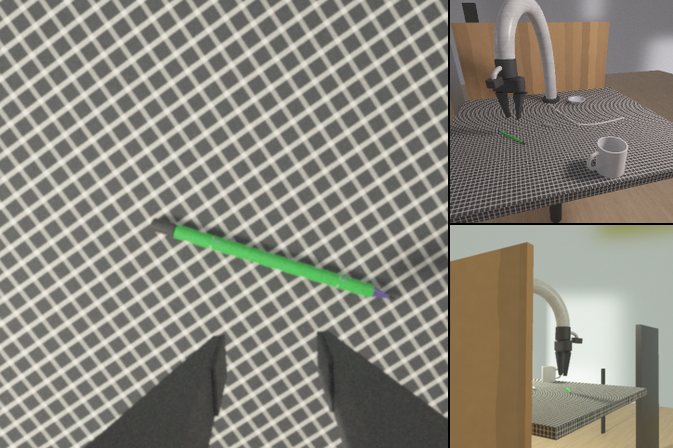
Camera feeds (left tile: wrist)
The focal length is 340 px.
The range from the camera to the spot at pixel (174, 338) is 0.21 m.
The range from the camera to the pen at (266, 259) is 0.19 m.
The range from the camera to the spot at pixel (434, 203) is 0.18 m.
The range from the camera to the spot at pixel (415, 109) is 0.18 m.
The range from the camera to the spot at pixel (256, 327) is 0.20 m.
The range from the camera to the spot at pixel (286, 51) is 0.18 m.
